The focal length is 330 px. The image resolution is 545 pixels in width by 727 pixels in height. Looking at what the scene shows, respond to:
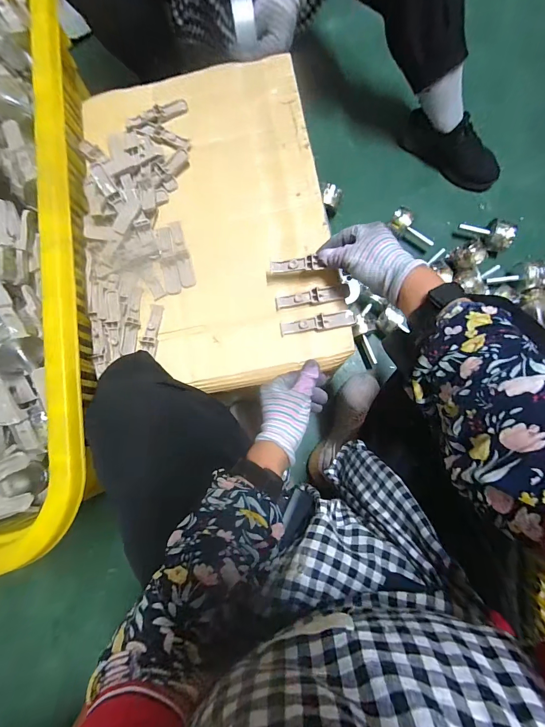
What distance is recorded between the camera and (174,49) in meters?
0.686

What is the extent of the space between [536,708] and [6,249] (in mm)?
624

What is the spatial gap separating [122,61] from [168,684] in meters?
0.944

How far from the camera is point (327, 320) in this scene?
44.4cm

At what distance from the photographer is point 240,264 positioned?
0.479 meters

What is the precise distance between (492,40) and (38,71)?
1105 millimetres

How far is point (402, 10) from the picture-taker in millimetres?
617

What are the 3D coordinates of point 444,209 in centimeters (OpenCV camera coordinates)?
(40.1, -35.8, 77.5)

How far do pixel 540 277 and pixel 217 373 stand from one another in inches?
25.83

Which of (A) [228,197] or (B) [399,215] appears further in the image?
(B) [399,215]

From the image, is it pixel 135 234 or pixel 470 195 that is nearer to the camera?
pixel 135 234

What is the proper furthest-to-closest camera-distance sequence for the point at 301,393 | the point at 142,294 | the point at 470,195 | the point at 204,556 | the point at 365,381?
the point at 470,195 > the point at 365,381 > the point at 142,294 > the point at 301,393 > the point at 204,556

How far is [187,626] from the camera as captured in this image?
26.3 cm

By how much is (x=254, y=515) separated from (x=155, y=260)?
1.191 ft

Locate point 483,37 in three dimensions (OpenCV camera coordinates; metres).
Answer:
(0.569, -0.881, 0.899)

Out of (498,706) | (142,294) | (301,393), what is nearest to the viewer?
(498,706)

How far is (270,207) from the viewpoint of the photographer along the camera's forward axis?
1.603ft

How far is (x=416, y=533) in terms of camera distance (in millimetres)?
354

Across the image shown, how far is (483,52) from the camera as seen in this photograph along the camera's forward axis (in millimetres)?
905

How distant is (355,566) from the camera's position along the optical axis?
31.8 cm

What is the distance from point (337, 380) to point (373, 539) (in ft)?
1.316

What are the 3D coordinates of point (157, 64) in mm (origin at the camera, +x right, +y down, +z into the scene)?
(-237, -619, 689)

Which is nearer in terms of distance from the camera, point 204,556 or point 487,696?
point 487,696
